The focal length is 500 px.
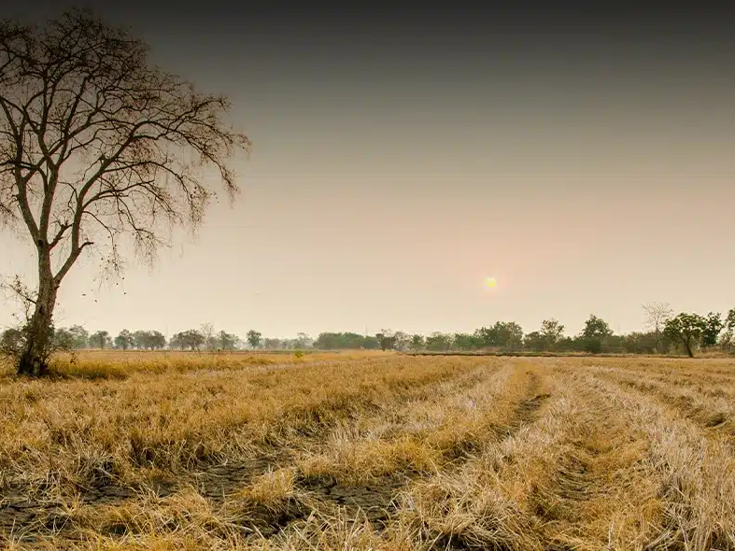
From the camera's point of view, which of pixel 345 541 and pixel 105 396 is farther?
pixel 105 396

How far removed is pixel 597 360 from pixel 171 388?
5580 cm

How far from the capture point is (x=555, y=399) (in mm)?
12272

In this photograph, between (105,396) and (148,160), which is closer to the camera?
(105,396)

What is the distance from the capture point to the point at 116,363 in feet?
50.2

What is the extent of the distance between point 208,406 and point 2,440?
10.2 ft

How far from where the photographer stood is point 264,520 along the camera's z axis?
11.2 feet

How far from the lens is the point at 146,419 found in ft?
18.9

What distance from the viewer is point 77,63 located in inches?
541

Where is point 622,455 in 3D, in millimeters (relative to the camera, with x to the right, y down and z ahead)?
(2789, 2007, 5768)

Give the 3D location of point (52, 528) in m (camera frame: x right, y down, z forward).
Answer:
(-2.06, 1.65, 3.06)

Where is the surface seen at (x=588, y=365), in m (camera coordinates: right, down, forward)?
(15.52, 6.49, 36.84)

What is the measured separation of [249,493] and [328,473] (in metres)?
0.99

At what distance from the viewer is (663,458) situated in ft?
17.4

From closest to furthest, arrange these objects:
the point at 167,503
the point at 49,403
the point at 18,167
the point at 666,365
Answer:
the point at 167,503
the point at 49,403
the point at 18,167
the point at 666,365

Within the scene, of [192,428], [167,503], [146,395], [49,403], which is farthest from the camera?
[146,395]

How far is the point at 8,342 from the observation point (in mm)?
12427

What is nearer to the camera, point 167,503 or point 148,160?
point 167,503

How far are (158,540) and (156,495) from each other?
1055mm

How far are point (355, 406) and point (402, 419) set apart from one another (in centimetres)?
157

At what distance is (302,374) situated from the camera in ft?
49.1

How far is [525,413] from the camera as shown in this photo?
9914 millimetres

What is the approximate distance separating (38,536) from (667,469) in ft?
17.1
